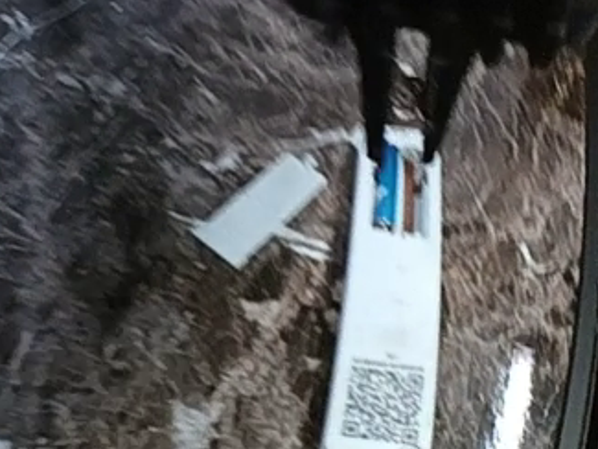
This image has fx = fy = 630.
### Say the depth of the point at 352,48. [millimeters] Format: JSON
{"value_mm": 345}

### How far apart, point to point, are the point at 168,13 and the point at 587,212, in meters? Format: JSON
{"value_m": 0.260}

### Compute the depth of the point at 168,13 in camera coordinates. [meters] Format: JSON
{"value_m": 0.360}

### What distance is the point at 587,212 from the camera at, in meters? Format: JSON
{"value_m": 0.282}

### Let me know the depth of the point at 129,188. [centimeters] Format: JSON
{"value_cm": 28.0}

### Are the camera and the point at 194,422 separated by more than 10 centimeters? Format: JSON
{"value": true}

